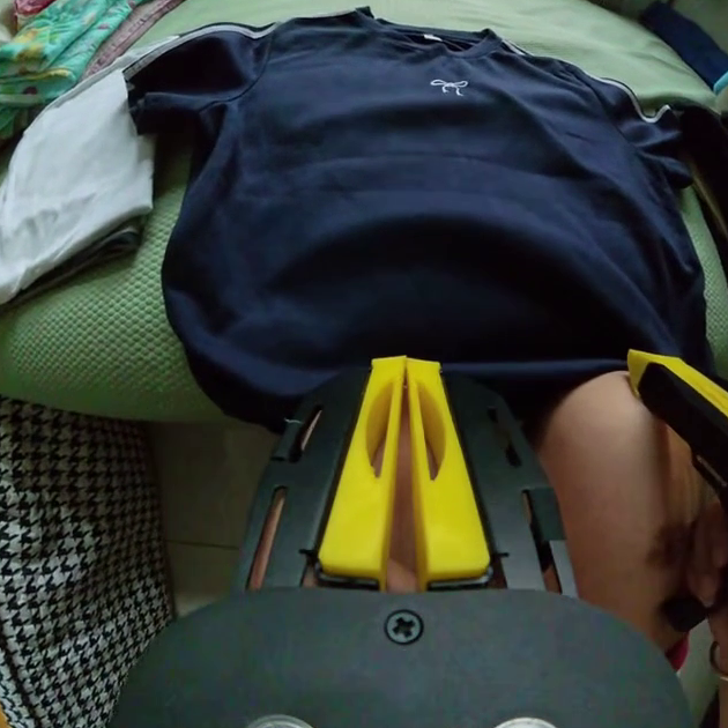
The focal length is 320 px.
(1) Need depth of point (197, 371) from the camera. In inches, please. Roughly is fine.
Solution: Around 9 inches.
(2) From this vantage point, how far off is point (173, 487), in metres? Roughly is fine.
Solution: Around 0.69 metres.
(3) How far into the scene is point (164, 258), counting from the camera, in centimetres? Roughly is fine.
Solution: Around 22 centimetres.
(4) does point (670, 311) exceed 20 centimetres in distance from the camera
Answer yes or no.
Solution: Yes.
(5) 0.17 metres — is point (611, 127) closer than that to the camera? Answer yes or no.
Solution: No.
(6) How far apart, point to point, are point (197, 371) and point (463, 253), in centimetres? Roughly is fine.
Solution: Around 23 centimetres.
